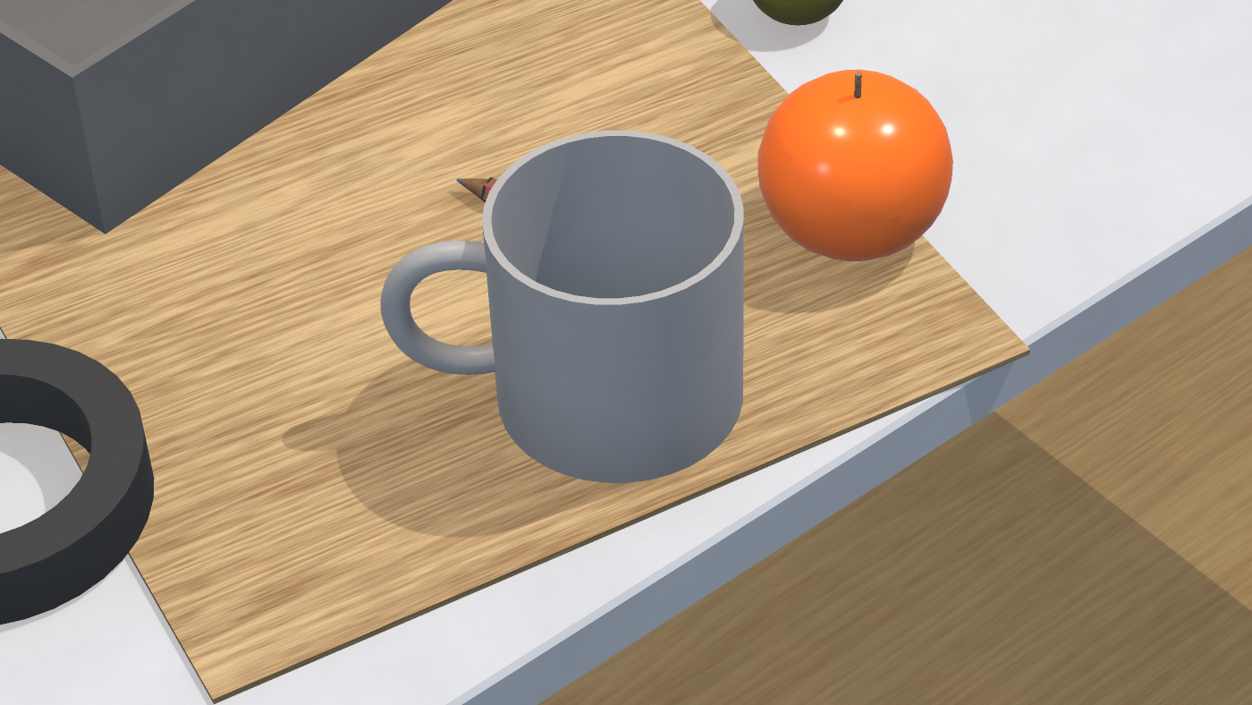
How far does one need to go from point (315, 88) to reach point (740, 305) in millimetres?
247

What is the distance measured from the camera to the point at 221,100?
107.6 centimetres

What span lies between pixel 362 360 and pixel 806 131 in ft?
0.580

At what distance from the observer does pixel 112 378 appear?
3.190 feet

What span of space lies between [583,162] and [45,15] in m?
0.295

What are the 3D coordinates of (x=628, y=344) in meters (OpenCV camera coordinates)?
(0.001, -0.002, 0.918)

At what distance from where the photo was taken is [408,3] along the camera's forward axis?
3.727 ft

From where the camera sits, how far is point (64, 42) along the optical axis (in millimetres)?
1140

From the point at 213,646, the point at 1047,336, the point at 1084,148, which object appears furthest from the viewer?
the point at 1084,148

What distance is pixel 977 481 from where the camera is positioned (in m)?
2.002

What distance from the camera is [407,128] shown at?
3.610 feet

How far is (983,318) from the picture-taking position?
3.333ft

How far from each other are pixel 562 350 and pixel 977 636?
1.028 m

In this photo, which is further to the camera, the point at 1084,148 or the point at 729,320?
the point at 1084,148

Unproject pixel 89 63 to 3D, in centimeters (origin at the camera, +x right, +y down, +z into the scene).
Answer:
(-19.2, -10.3, 101.5)

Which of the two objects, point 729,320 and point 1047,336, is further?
point 1047,336

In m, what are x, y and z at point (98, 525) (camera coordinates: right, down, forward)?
(-0.172, 0.056, 0.925)

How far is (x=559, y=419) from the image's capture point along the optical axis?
94.9 cm

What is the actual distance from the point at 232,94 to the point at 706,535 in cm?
27.1

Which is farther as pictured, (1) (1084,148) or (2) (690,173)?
(1) (1084,148)

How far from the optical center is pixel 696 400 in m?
0.949

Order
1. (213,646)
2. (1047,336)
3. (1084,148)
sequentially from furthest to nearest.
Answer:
(1084,148) → (1047,336) → (213,646)

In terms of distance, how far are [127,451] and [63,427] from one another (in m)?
0.047
